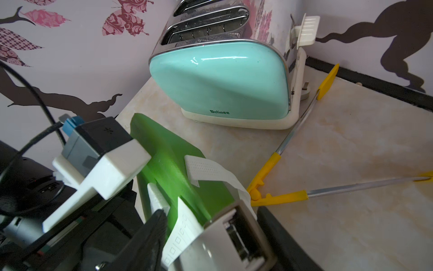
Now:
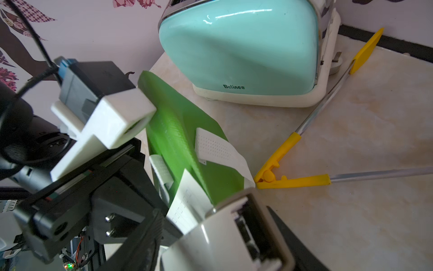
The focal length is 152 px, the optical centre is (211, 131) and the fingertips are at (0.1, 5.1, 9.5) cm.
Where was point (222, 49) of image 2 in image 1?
[208, 84]
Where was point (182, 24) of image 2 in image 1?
[172, 62]
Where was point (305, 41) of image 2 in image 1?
[276, 81]
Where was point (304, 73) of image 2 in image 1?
[279, 102]
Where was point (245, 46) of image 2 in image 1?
[228, 82]
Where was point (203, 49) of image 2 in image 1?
[191, 83]
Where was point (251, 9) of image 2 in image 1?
[231, 55]
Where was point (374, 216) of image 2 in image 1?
[347, 226]
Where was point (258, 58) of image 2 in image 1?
[239, 91]
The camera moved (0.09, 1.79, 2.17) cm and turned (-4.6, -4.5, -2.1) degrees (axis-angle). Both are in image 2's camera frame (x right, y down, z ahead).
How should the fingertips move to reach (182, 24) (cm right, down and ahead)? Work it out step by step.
In image 1: (172, 62)
Lens distortion: small, but non-square pixels can throw off triangulation
Estimated depth ~ 21.3 cm
Right of the camera ~ -4.0 cm
Down from the camera ~ -13.9 cm
From the fingertips = (right, down, depth) - fingertips = (-4.0, -13.9, 21.3) - (0.1, 5.1, 9.5) = (-4.1, -19.0, 11.8) cm
Between the fingers? no
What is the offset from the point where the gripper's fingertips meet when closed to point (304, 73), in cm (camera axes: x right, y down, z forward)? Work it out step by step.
In image 1: (279, 102)
Lens distortion: small, but non-square pixels can throw off triangulation
Estimated depth ~ 20.6 cm
Right of the camera ~ 12.7 cm
Down from the camera ~ -7.4 cm
From the fingertips = (right, down, depth) - fingertips = (12.7, -7.4, 20.6) - (0.1, 5.1, 9.5) = (12.6, -12.5, 11.1) cm
Between the fingers? no
